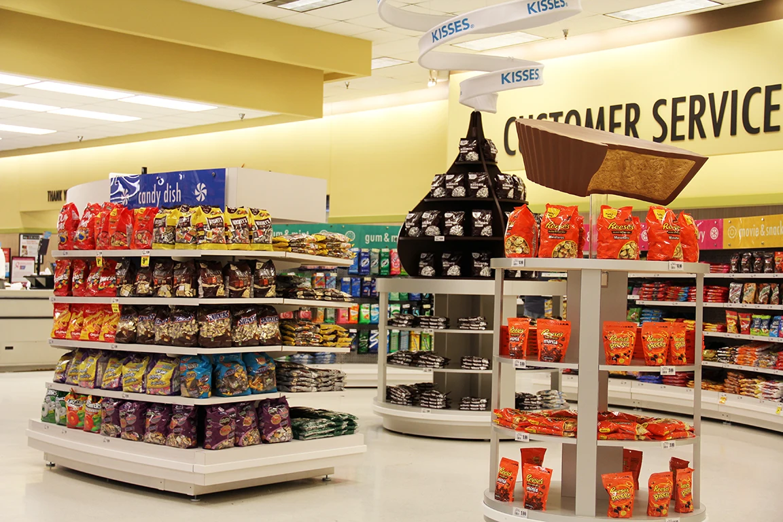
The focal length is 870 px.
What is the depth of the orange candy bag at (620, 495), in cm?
372.3
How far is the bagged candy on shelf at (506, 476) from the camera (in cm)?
392.2
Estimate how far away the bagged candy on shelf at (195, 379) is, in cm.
507.4
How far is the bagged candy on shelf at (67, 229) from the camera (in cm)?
596.9
